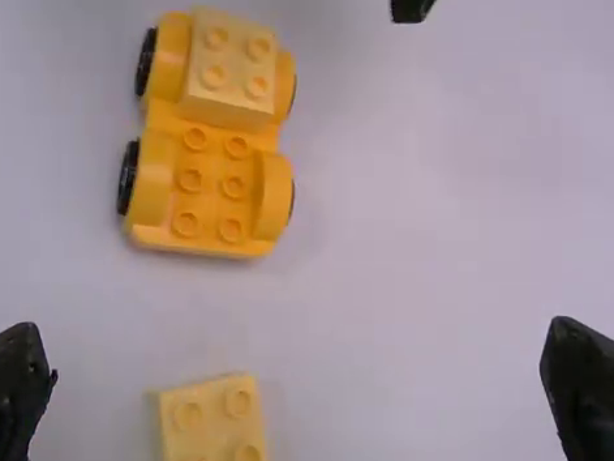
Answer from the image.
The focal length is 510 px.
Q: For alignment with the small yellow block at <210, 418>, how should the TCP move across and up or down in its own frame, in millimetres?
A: left by 26; down by 69
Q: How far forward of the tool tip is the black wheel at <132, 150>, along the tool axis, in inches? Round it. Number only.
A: 3
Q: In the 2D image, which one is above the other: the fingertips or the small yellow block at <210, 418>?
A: the fingertips
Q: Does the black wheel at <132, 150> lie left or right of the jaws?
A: left
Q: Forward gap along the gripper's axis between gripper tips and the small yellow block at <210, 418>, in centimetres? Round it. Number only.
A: 4
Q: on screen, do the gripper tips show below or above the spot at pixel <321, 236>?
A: below
